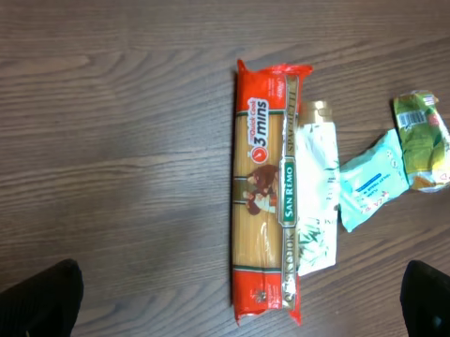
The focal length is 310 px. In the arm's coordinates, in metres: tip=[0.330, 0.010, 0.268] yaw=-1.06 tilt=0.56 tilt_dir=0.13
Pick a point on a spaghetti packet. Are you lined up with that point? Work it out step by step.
Spaghetti packet: pixel (265, 285)
Going straight down, the gripper lands at: (181, 210)
Gap right in the image ~ 0.094 m
Gap up in the image ~ -0.082 m
Image right, in the arm's axes = (cos(yaw), sin(yaw)) = (cos(-1.06), sin(-1.06)) = (0.489, -0.872)
Image up, in the arm's axes = (-sin(yaw), cos(yaw)) = (0.872, 0.489)
Move = gap right * image right + gap up * image up = 0.094 * (0.489, -0.872) + (-0.082) * (0.872, 0.489) = (-0.026, -0.122) m
Target = tip + move = (0.330, 0.010) + (-0.026, -0.122) = (0.304, -0.112) m
Distance to move = sqrt((-0.026)**2 + (-0.122)**2) = 0.125 m
Lined up (within 0.02 m)? 0.125 >= 0.02, so no
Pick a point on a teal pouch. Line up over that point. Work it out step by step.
Teal pouch: pixel (373, 174)
Going straight down, the gripper lands at: (181, 210)
Gap right in the image ~ 0.244 m
Gap up in the image ~ 0.048 m
Image right, in the arm's axes = (cos(yaw), sin(yaw)) = (cos(-1.06), sin(-1.06)) = (0.489, -0.872)
Image up, in the arm's axes = (-sin(yaw), cos(yaw)) = (0.872, 0.489)
Move = gap right * image right + gap up * image up = 0.244 * (0.489, -0.872) + 0.048 * (0.872, 0.489) = (0.161, -0.189) m
Target = tip + move = (0.330, 0.010) + (0.161, -0.189) = (0.491, -0.179) m
Distance to move = sqrt(0.161**2 + (-0.189)**2) = 0.248 m
Lined up already (within 0.02 m)? 0.248 >= 0.02, so no
